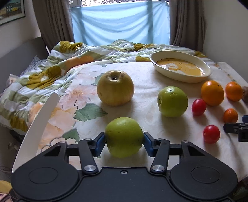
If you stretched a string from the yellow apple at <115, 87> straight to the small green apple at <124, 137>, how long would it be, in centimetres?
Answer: My estimate is 9.7cm.
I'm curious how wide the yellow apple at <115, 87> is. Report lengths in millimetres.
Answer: Just about 68mm.
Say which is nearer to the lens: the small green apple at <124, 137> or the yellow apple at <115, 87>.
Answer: Pretty sure it's the small green apple.
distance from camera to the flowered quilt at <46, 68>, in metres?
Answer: Roughly 0.789m from the viewpoint.
